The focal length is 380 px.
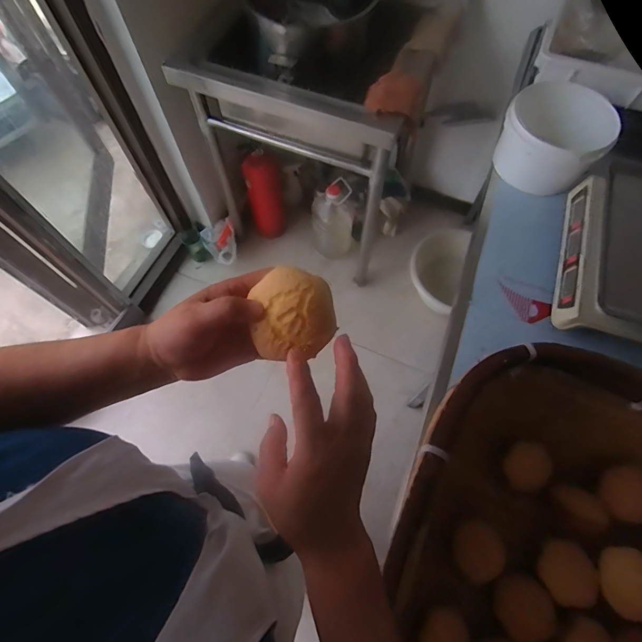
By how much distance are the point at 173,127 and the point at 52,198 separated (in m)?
0.888

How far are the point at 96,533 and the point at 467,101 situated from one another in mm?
1406

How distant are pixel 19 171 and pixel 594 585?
257.6 centimetres

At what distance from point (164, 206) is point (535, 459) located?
5.128ft

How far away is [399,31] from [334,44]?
1.224 feet

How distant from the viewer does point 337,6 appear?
95.5cm

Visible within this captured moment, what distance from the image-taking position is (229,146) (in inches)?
46.77

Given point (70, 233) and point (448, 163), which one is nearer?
point (448, 163)

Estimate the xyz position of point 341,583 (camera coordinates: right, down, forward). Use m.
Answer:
(0.015, 0.184, 0.266)

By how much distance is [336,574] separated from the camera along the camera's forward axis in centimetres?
26.8

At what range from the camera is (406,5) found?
3.452ft

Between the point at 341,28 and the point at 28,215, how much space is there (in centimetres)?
90.0

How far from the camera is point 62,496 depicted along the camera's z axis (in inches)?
9.06

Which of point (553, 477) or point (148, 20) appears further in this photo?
point (148, 20)

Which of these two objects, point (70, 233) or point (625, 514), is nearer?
point (625, 514)

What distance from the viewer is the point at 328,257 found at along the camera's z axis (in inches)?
61.30

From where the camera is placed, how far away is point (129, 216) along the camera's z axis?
6.056ft

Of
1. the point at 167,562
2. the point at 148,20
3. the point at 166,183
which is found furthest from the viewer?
the point at 166,183

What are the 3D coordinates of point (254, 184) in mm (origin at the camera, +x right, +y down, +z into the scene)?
(-251, -519, 1438)

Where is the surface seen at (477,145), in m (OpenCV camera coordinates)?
(0.533, -0.595, 1.286)

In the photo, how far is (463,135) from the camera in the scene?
127.7 centimetres

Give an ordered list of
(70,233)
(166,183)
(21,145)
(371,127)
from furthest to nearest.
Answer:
(21,145) → (70,233) → (166,183) → (371,127)

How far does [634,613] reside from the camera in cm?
44.8
